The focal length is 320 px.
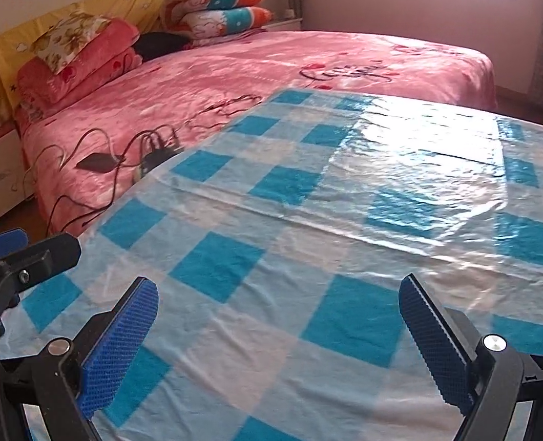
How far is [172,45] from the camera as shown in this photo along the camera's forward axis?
171.1 centimetres

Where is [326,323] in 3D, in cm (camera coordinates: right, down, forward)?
(3.3, 6.4, 18.6)

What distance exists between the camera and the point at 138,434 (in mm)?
139

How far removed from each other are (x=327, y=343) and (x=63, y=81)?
63.95 inches

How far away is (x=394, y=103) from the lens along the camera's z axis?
0.428m

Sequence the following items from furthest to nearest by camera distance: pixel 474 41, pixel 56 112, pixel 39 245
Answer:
pixel 474 41, pixel 56 112, pixel 39 245

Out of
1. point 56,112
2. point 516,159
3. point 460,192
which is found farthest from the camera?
point 56,112

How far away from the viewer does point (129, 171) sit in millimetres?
590

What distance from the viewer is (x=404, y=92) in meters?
0.681

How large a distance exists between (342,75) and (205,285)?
2.698 ft

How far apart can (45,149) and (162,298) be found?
0.928 metres

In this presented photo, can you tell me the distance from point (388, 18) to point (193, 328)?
2788mm

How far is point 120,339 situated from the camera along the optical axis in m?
0.085

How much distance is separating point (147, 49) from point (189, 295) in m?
1.893

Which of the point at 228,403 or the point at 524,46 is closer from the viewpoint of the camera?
the point at 228,403

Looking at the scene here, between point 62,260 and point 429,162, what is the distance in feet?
1.075

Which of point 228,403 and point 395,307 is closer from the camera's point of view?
point 228,403

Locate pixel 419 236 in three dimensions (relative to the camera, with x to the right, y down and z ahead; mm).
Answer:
(114, 14, 227)

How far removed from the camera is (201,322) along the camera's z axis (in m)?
0.198

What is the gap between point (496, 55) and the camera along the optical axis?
1690mm

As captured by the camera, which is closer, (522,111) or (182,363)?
(182,363)

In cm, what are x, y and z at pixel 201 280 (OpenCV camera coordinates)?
(-5.2, 4.5, 22.6)

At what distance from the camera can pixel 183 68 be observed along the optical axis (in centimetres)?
126.9
